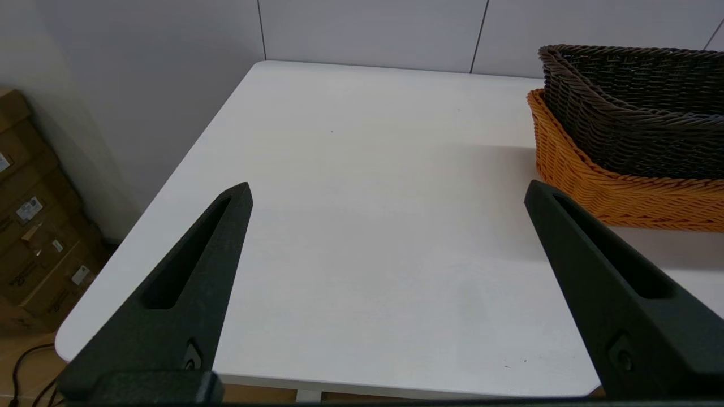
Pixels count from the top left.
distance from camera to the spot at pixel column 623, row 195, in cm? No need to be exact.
About 35 centimetres.
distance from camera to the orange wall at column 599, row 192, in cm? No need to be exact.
About 36 centimetres.
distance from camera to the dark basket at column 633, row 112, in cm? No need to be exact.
About 32 centimetres.
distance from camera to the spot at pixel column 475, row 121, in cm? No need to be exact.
About 56 centimetres.
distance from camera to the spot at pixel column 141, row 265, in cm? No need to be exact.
About 33 centimetres.
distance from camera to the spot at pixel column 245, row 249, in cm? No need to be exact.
About 35 centimetres.
